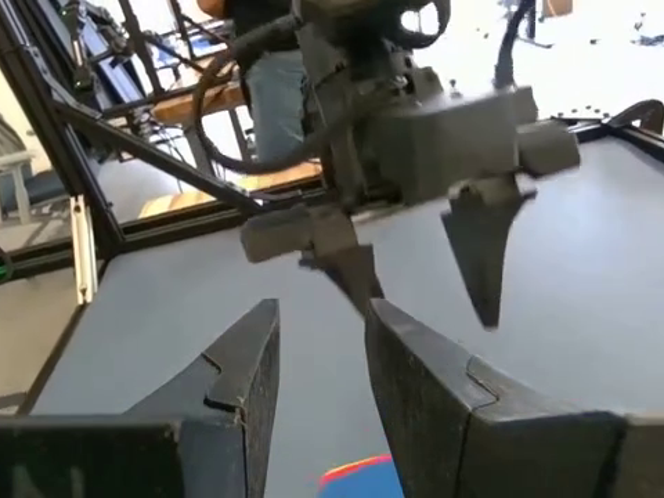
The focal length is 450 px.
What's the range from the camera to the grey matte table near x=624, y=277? It's 0.442m away.
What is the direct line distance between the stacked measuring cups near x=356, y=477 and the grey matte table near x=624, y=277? About 0.315m apart.
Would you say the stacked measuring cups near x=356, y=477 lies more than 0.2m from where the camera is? Yes
